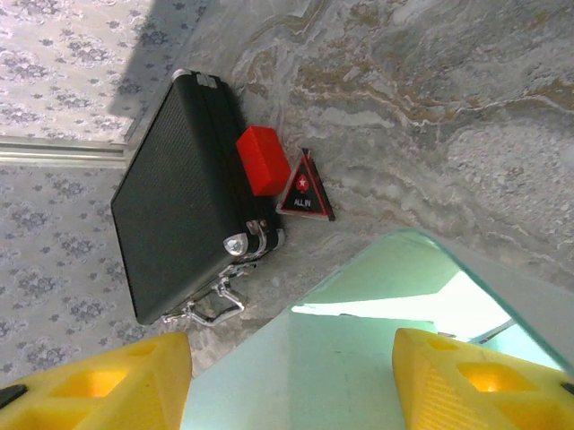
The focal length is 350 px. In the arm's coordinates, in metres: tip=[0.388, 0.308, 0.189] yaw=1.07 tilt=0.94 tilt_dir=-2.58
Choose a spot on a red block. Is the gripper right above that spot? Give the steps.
Red block: at (262, 160)
Where the gripper would land: (313, 339)
Error right in the picture ≈ -0.190 m
Error up in the picture ≈ 0.077 m
Picture right, in the arm's axes = (cos(yaw), sin(yaw)) = (cos(1.07), sin(1.07)) = (0.480, 0.877)
Picture up, in the arm's axes = (-sin(yaw), cos(yaw)) = (-0.877, 0.480)
Move = error right × picture right + error up × picture up = -0.190 × (0.480, 0.877) + 0.077 × (-0.877, 0.480) = (-0.159, -0.130) m
Target = tip + move = (0.388, 0.308) + (-0.159, -0.130) = (0.229, 0.178) m
Length of the move = √((-0.159)² + (-0.130)²) = 0.205 m
Lined up (within 0.02 m)? 0.205 ≥ 0.02, so no
